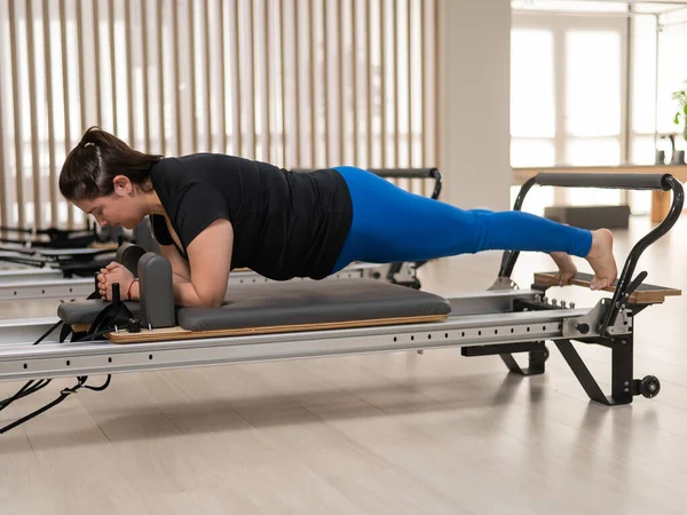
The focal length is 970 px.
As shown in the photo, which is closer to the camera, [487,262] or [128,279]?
[128,279]

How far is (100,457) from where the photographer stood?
2.12 metres

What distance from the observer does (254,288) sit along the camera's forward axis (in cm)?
262

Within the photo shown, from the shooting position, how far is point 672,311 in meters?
3.97

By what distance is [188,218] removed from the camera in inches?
84.6

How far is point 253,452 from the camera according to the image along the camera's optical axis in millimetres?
2139

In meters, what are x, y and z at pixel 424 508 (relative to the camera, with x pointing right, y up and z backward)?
(0.15, -0.46, -1.77)

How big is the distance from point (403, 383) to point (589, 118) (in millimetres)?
8201

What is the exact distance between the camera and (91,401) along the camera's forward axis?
2672mm

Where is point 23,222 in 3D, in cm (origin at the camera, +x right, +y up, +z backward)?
(-198, 22, -603)

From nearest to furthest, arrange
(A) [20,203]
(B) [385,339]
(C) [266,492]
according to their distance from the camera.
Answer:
(C) [266,492], (B) [385,339], (A) [20,203]

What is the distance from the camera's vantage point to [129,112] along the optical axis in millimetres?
6113

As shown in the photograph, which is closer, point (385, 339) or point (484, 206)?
point (385, 339)

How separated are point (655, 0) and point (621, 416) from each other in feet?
25.9

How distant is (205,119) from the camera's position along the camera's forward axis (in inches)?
248

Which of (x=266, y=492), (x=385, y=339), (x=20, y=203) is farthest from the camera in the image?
(x=20, y=203)

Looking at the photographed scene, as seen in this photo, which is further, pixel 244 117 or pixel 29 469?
pixel 244 117

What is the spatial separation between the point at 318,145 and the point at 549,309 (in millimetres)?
4069

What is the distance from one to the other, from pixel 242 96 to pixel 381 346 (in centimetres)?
433

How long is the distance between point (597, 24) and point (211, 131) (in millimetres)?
5538

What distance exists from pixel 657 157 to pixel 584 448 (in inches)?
303

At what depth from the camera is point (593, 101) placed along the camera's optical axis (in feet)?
34.1

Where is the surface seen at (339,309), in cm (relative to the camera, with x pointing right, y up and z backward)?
(-1, -12, -224)
